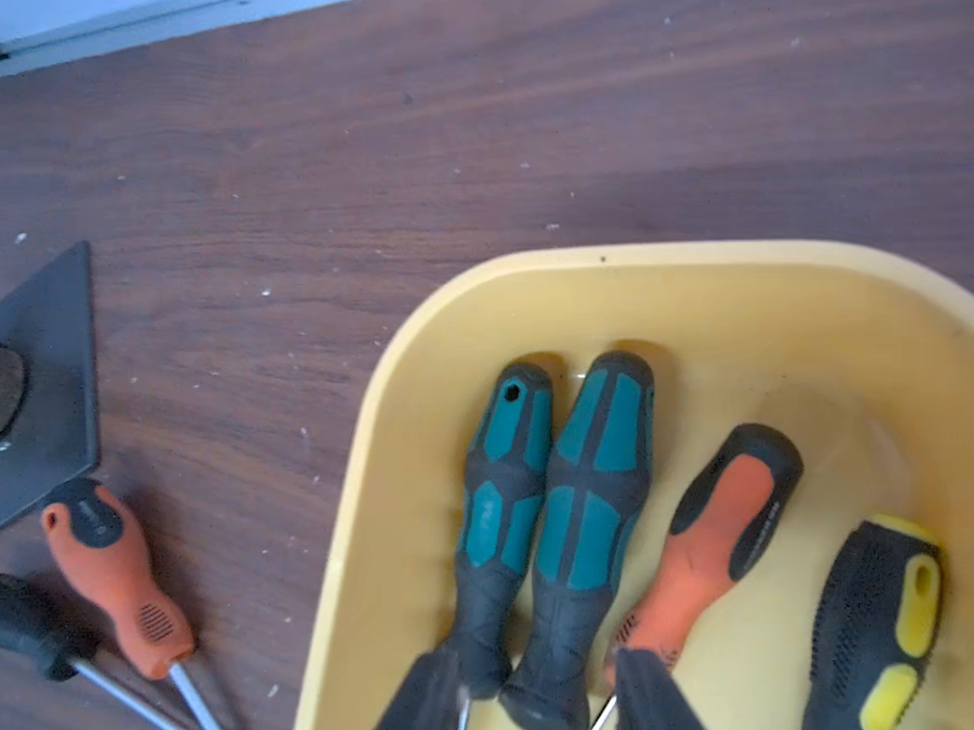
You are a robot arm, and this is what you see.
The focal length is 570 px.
**How far ahead, along the approach direction, is the shallow yellow plastic storage box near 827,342 from the gripper fingers? In cm, please. Just the number.**
8.5

**what's the forward distance to the black-and-yellow screwdriver near 884,585 from the fingertips along the gripper's axis
In cm, please. Just the number.**
4.4

**Measure how far the shallow yellow plastic storage box sits above or below the gripper's centerline in the wrist view. In cm, please. Just the number. Count up as positive.**
+2.1

**How far does the arm still need to advance before the fingertips are even with the orange-and-black screwdriver near 736,497? In cm, please. Just the number.**
6.6

**Should the hand be moved left or right to match up with the black-and-yellow screwdriver near 884,585?**
right

**Is the orange-and-black screwdriver near 736,497 left or right of the gripper, and by how much? In cm, please. Just the number. Positive means right.**
+5.7

